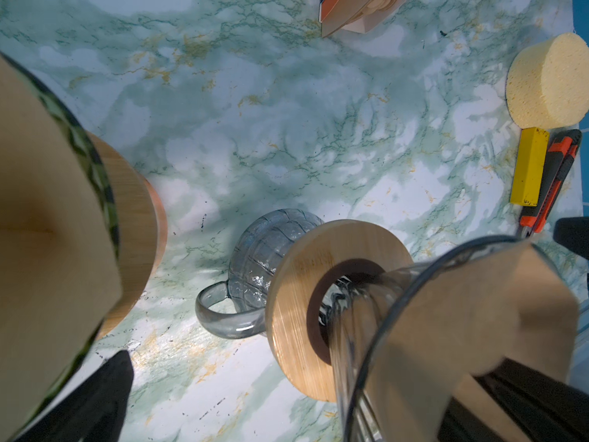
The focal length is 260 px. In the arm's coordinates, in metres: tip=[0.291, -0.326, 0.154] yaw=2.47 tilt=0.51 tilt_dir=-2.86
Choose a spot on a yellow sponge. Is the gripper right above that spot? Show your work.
Yellow sponge: at (550, 85)
Where the gripper would land: (203, 267)
Gap right in the image ~ 0.392 m
Gap up in the image ~ 0.176 m
Image right, in the arm's axes = (cos(yaw), sin(yaw)) = (cos(2.47), sin(2.47)) = (-0.783, 0.622)
Image up, in the arm's axes = (-sin(yaw), cos(yaw)) = (-0.622, -0.783)
Move = gap right * image right + gap up * image up = 0.392 * (-0.783, 0.622) + 0.176 * (-0.622, -0.783) = (-0.416, 0.106) m
New position = tip + move = (0.291, -0.326) + (-0.416, 0.106) = (-0.125, -0.220) m
Distance to move = sqrt((-0.416)**2 + 0.106**2) = 0.429 m
Lined up (within 0.02 m)? 0.429 >= 0.02, so no
